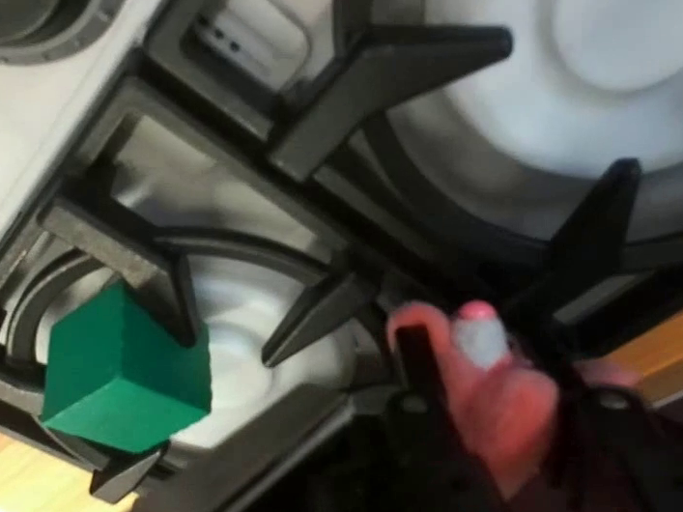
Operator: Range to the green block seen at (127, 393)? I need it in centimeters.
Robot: 16.8 centimeters
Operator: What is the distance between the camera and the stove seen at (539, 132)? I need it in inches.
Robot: 5.8 inches
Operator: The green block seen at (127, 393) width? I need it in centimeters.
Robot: 4.4 centimeters
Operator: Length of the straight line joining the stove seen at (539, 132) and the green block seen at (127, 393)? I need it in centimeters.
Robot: 11.1 centimeters
